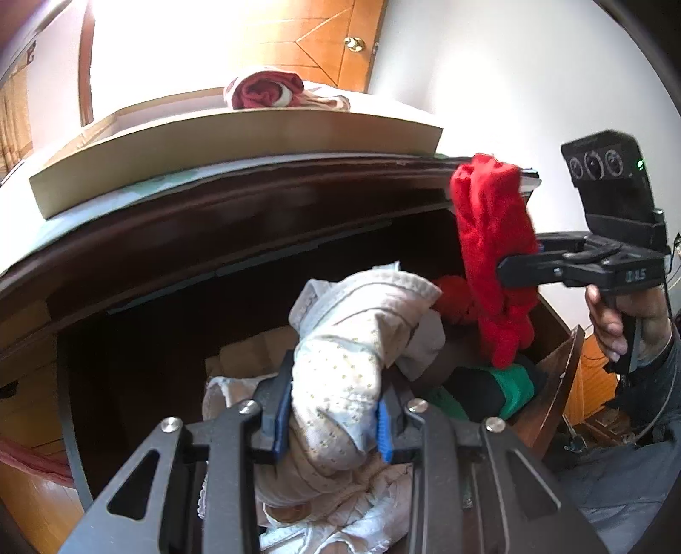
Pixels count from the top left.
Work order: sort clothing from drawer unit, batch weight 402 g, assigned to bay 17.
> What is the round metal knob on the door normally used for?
It is used to open and close the door.
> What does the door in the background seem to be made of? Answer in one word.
Wood
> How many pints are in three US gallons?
24 pints
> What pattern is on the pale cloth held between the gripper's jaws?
The pale cloth has a pattern of small scattered dots.
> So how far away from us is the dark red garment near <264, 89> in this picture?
The distance from the camera to the dark red garment near <264, 89> is 0.17 m.
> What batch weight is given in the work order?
402 g
